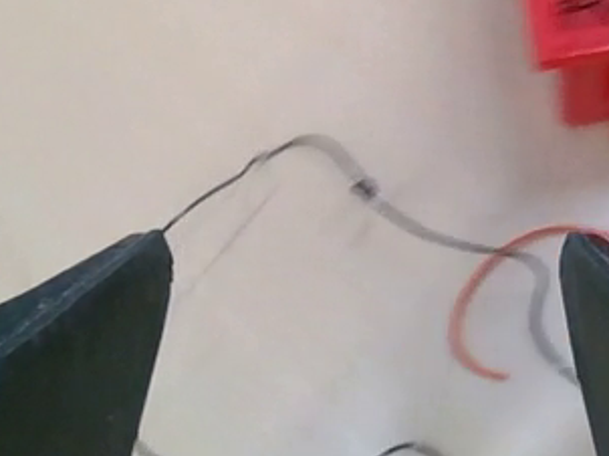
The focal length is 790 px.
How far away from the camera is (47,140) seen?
0.371m

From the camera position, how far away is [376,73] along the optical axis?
12.93 inches

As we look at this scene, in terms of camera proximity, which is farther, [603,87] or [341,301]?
[341,301]

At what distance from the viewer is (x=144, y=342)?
14.4 centimetres

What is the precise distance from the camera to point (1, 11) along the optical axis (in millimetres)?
400

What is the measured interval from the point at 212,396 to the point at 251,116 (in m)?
0.116

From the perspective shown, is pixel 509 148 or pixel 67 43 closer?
pixel 509 148

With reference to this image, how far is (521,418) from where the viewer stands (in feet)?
0.910

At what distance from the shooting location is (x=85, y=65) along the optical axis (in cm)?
37.6

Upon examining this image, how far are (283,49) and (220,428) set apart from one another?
0.159 meters

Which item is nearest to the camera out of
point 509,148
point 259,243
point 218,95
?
point 509,148

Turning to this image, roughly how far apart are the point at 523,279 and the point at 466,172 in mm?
47

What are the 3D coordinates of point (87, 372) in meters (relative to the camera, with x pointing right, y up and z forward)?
(-0.031, -0.020, 0.119)

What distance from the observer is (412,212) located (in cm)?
30.8

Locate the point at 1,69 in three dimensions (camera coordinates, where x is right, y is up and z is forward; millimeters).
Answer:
(-144, 77, 390)

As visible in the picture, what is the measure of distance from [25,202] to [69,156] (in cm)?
2.8

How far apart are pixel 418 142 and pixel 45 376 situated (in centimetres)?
22.9

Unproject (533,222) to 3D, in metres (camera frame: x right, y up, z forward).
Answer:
(0.087, 0.002, 0.292)

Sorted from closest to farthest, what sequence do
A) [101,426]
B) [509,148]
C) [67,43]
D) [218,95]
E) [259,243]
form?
[101,426]
[509,148]
[259,243]
[218,95]
[67,43]

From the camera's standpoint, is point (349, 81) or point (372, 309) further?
point (349, 81)

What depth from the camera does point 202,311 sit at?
0.326 metres

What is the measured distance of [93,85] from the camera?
0.371m

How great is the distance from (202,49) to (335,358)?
152 mm
